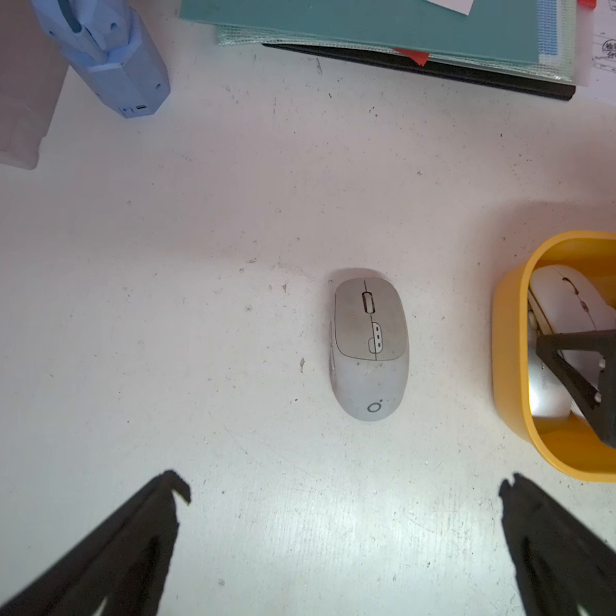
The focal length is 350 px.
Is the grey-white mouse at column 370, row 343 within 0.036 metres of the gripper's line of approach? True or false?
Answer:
false
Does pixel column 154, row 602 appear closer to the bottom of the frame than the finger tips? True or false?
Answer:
true
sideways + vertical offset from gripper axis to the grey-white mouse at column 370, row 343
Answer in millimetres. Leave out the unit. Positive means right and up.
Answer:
24, -55
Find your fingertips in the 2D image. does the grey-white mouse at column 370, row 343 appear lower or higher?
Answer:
higher
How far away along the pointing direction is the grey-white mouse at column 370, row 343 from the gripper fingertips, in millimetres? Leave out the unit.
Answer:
158
